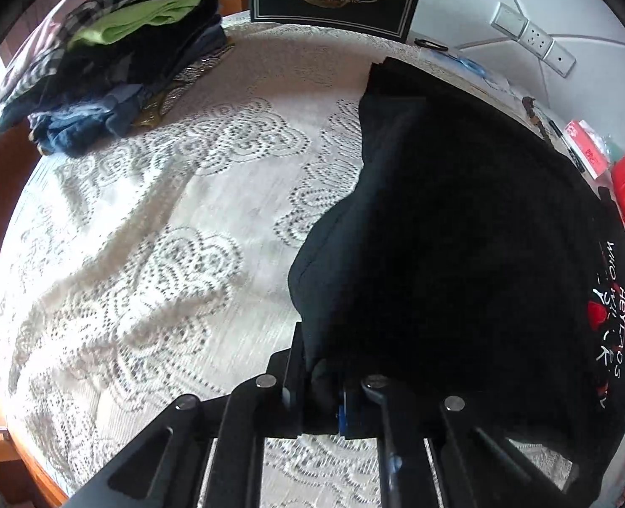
In this image, which is closer: pixel (493, 81) or the black T-shirt at (465, 233)?

black T-shirt at (465, 233)

Distance of pixel (277, 423) from the lens? Answer in inches. Just the number.

2.7

Compute the depth of pixel (322, 461) in camera coordinates. Answer in inches. Just the number.

4.3

